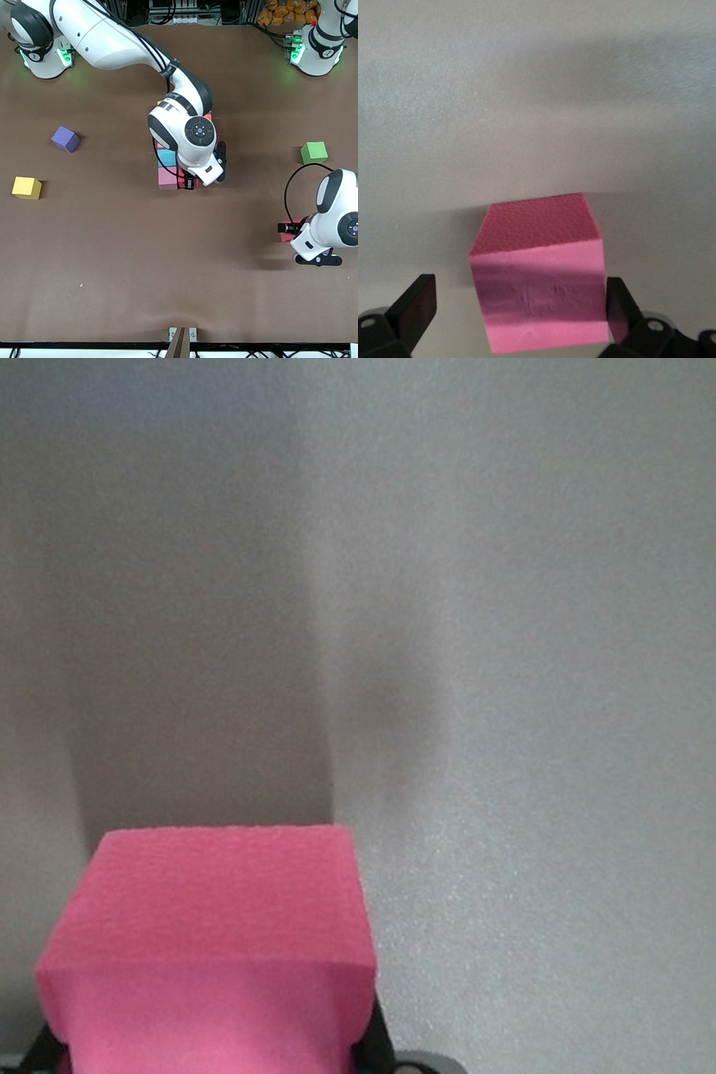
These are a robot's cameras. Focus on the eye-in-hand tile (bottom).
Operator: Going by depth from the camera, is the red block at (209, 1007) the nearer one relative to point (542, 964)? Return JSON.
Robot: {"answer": true}
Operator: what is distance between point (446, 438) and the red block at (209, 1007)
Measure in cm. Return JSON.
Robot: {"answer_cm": 14.1}
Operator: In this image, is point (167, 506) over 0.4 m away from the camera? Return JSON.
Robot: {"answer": false}
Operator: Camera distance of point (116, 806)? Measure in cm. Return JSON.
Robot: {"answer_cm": 19.5}
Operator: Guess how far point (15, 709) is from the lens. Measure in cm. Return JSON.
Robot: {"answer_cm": 19.0}
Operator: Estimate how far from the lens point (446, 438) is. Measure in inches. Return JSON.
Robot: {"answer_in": 7.3}
